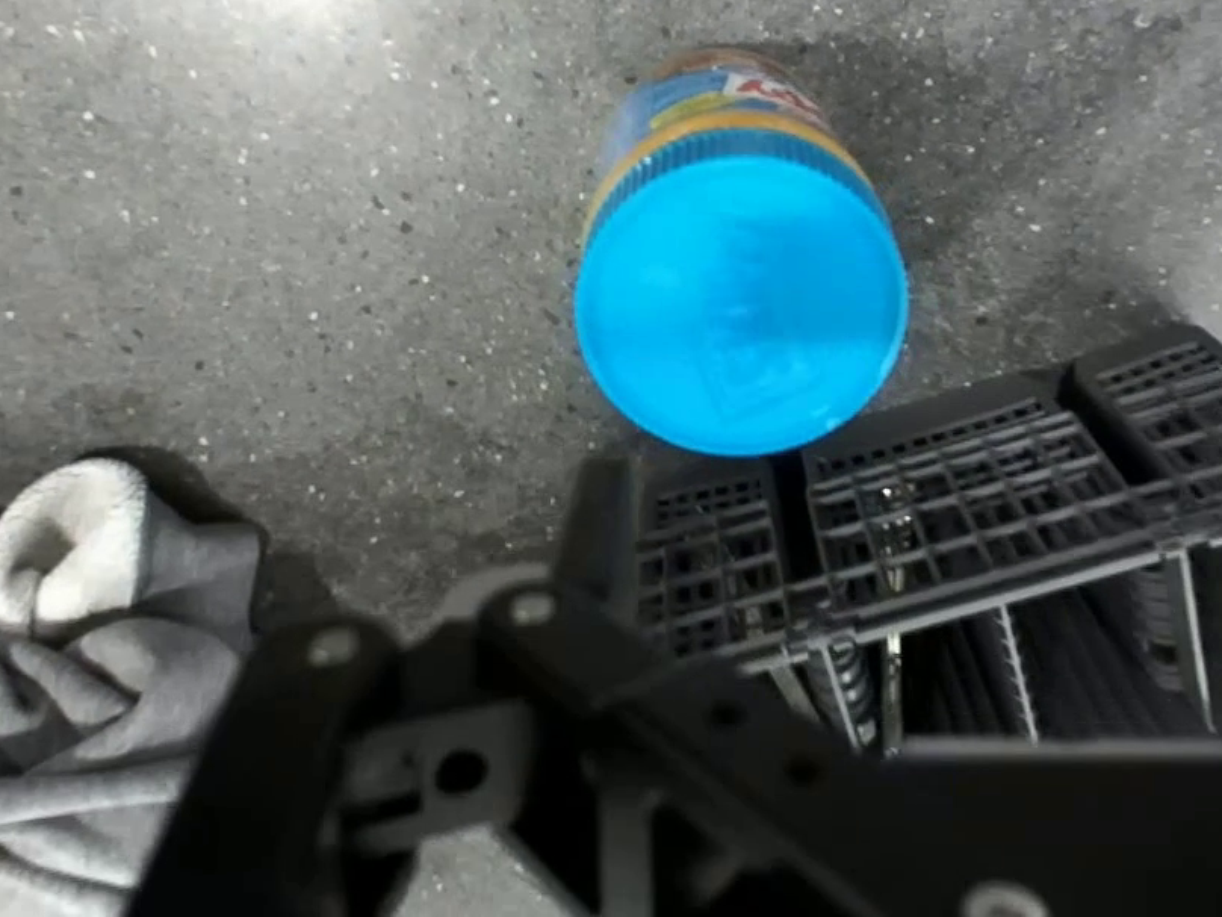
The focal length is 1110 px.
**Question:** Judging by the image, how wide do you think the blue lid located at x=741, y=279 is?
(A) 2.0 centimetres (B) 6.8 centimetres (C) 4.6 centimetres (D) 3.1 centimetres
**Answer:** B

